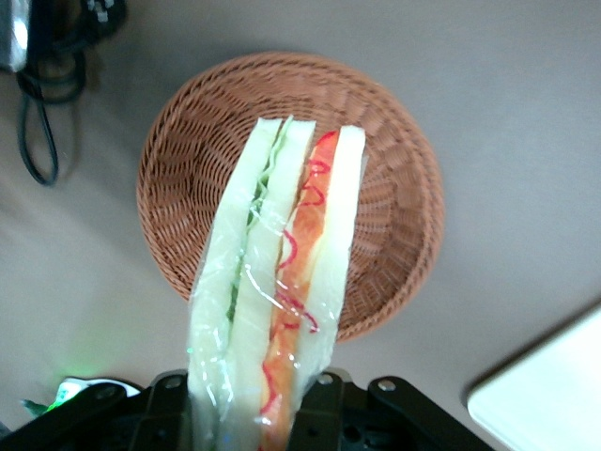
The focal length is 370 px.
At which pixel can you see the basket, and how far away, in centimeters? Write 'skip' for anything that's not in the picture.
[394, 189], 35.9cm
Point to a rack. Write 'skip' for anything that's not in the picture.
skip
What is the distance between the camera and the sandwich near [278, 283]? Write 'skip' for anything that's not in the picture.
about 12.3cm
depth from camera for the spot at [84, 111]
about 38.8cm
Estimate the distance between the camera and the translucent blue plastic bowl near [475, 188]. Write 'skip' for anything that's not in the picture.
skip
